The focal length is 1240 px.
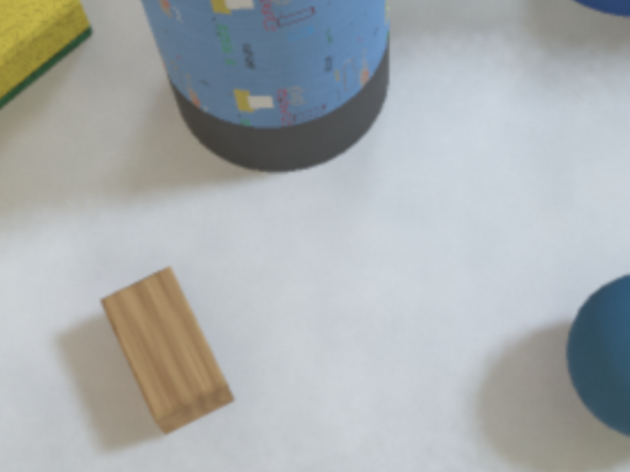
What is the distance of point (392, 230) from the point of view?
47.5cm

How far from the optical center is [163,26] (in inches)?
16.09

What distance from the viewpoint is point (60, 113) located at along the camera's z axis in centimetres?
50.2

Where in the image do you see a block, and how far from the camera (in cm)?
[166,351], 43.6 cm

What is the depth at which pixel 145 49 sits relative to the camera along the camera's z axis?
51.1 centimetres
